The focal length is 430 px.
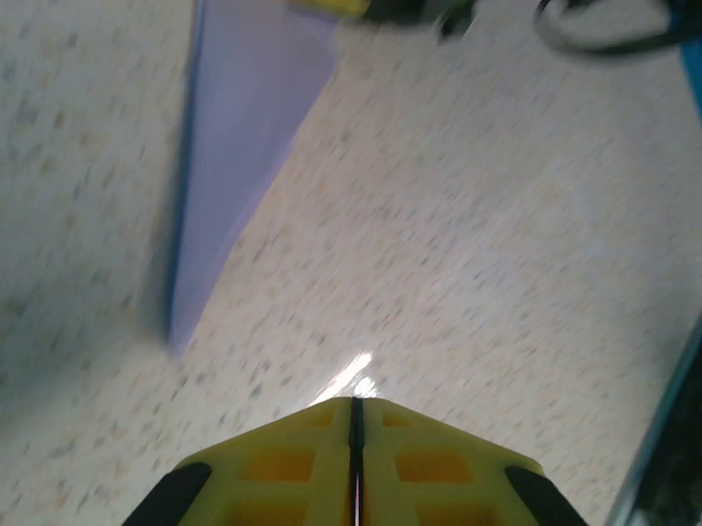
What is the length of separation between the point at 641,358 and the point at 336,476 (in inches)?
13.45

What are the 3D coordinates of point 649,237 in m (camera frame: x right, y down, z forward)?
(0.241, -0.020, 0.341)

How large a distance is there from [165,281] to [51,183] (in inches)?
1.72

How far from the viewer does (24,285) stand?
0.121m

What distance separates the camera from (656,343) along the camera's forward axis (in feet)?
1.096

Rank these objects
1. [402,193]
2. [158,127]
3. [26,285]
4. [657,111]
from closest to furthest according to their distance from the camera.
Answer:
1. [26,285]
2. [158,127]
3. [402,193]
4. [657,111]

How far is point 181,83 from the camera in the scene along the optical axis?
5.89 inches

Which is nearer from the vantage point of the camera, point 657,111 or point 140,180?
point 140,180

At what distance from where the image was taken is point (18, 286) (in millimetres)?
121

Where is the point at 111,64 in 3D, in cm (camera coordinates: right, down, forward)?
(-7.8, -6.5, 13.8)

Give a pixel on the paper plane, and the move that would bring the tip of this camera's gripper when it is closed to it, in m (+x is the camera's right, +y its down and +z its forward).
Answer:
(236, 143), offset (-0.044, -0.079, 0.066)

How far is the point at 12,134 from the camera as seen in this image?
4.82 inches

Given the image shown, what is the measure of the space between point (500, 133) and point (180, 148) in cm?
17.9

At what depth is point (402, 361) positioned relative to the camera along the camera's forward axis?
7.64 inches

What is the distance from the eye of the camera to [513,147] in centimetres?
25.1

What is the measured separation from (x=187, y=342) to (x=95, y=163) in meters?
0.064

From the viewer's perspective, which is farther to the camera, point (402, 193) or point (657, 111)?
point (657, 111)

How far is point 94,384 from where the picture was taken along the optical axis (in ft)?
0.423
